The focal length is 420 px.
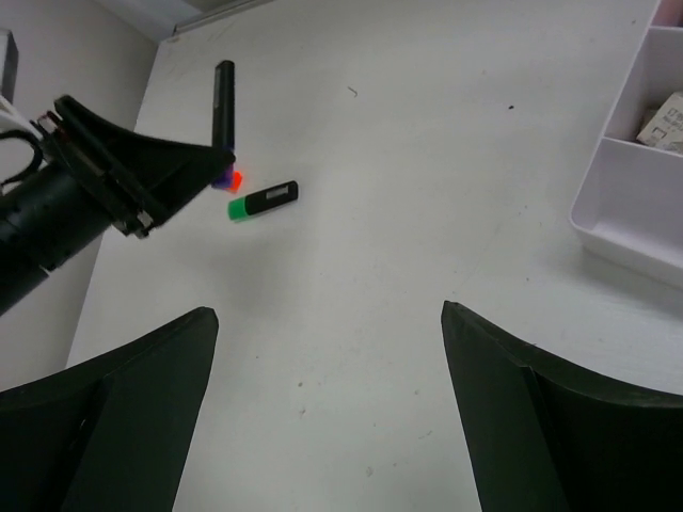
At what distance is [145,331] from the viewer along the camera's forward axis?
61.2 cm

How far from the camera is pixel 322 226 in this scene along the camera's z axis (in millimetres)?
458

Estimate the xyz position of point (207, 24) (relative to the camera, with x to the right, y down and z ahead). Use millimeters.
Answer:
(-228, -395, 702)

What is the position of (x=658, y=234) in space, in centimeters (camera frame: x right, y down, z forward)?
(21.2, -1.7, 28.0)

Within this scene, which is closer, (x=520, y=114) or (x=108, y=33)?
(x=520, y=114)

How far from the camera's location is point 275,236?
0.50 meters

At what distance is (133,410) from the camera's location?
91mm

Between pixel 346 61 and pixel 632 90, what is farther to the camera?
pixel 346 61

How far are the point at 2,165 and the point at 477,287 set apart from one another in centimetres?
76.0

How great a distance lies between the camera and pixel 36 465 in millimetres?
63

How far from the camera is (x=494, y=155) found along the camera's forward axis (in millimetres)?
362

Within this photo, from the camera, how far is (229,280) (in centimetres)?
52.8

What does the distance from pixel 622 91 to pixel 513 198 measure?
13.1 centimetres

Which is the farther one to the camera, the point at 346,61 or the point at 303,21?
the point at 303,21

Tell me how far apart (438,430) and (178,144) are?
0.30m

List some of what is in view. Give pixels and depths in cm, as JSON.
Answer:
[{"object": "white compartment box", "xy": [640, 171], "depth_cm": 24.2}]

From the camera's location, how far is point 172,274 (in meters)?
0.60

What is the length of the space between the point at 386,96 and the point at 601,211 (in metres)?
0.24
